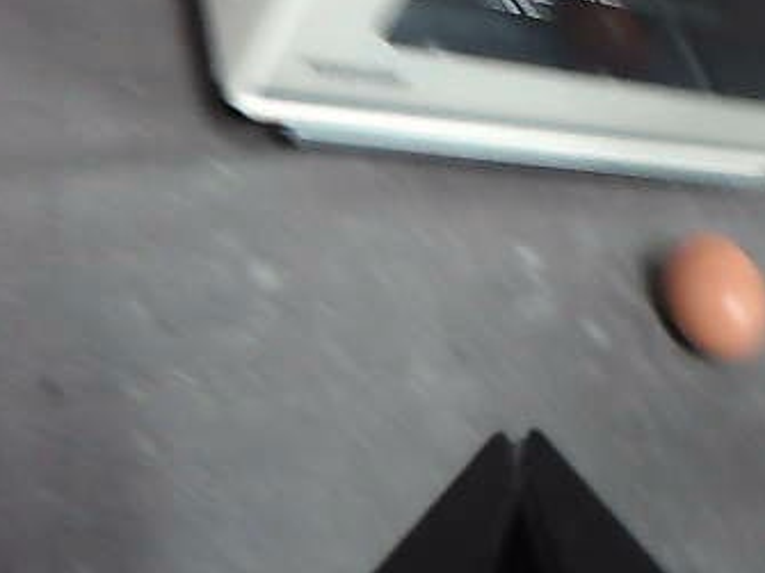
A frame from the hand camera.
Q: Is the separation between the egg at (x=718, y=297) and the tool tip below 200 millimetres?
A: no
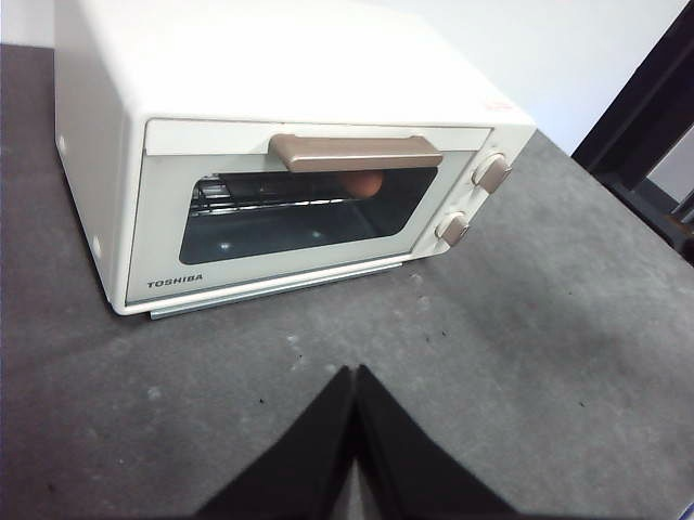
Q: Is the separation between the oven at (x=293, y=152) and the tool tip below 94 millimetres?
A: no
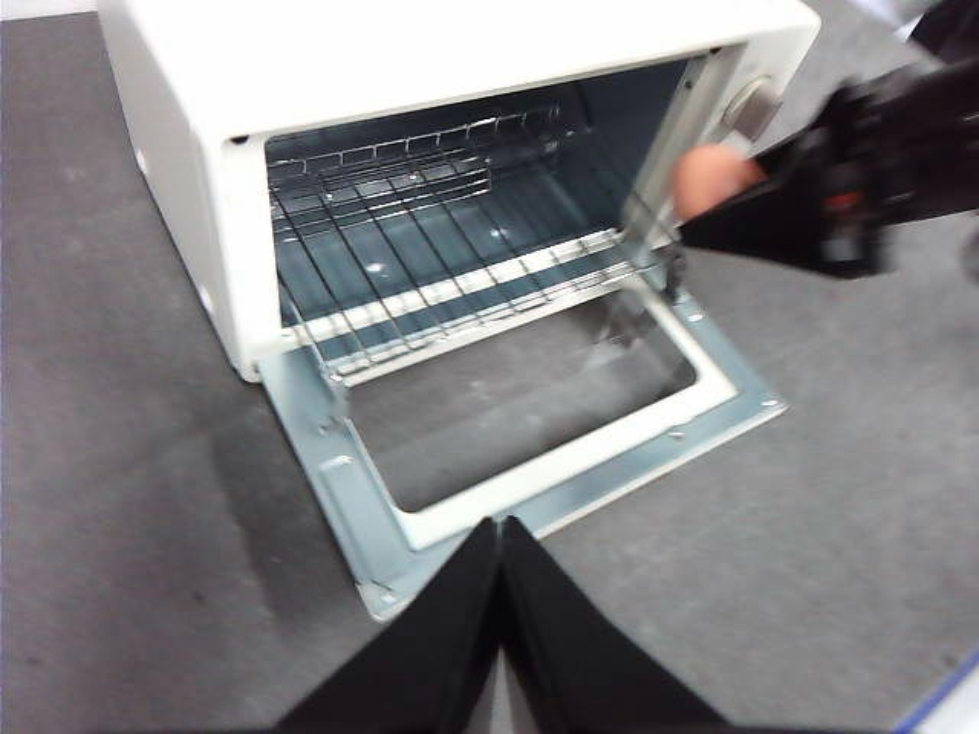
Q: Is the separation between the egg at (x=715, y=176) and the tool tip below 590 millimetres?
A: yes
